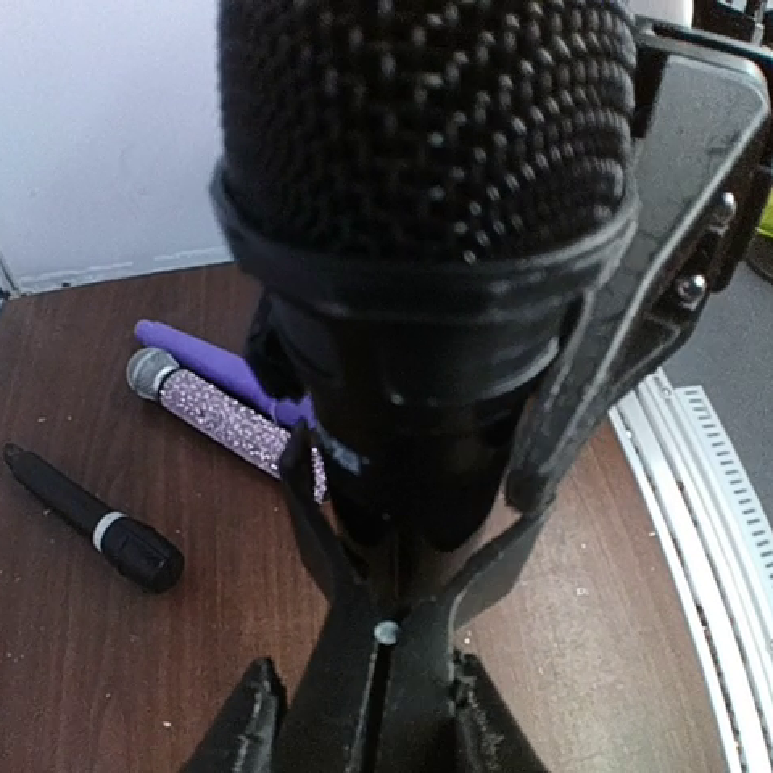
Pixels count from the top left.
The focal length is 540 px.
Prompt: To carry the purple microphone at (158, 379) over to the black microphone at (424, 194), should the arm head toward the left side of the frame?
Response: no

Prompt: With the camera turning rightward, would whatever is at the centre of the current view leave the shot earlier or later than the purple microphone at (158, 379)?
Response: later

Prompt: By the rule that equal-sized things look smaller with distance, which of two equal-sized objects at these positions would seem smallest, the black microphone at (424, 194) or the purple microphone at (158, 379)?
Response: the purple microphone

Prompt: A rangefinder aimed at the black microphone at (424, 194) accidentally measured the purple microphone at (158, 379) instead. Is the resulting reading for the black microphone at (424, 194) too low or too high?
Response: too high

